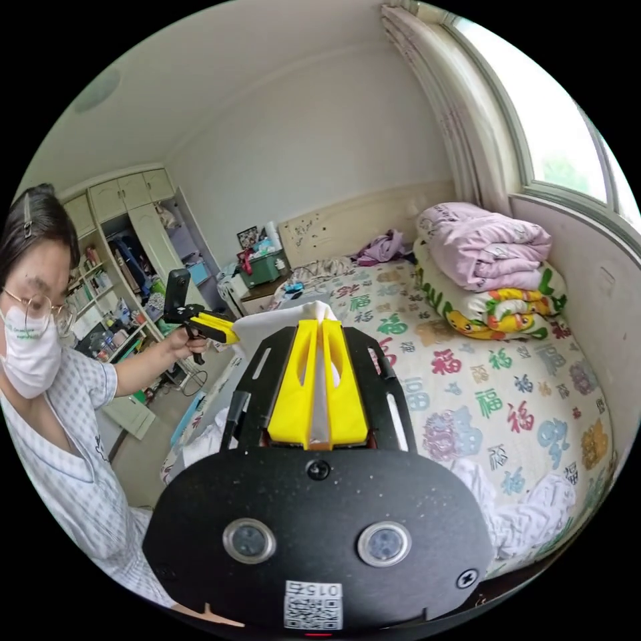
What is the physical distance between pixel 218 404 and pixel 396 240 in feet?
5.535

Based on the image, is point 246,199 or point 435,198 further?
point 246,199

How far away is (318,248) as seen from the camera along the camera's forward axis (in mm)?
1858

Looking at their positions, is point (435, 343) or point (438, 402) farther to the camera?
point (435, 343)

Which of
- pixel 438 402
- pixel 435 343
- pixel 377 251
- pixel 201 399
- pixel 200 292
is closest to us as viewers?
pixel 438 402

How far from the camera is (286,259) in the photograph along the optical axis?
6.674 feet

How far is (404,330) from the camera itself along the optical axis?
0.818 meters

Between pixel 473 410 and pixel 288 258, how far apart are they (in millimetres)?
2043

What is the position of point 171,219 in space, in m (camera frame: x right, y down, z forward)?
(-2.025, -1.425, 1.865)

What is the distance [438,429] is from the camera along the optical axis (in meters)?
0.435

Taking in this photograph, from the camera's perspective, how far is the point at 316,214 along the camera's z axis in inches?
67.34

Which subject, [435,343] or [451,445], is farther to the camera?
[435,343]

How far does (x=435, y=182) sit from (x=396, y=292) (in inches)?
49.40

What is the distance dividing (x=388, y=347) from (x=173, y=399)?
7.594 feet

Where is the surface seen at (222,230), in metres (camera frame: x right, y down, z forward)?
(-1.250, -1.196, 2.053)

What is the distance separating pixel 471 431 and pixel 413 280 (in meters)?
0.973

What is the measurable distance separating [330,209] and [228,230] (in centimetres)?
131.6

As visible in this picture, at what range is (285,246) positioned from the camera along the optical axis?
1957 millimetres

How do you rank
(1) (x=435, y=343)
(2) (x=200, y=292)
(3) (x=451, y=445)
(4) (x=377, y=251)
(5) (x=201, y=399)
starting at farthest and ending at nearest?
(2) (x=200, y=292)
(4) (x=377, y=251)
(5) (x=201, y=399)
(1) (x=435, y=343)
(3) (x=451, y=445)

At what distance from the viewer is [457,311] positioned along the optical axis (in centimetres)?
61.9

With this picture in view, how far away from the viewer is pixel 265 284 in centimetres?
203.7

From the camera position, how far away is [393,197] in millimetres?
1432

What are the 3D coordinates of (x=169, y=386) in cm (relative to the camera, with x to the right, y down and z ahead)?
(-192.1, 80.7, 188.3)
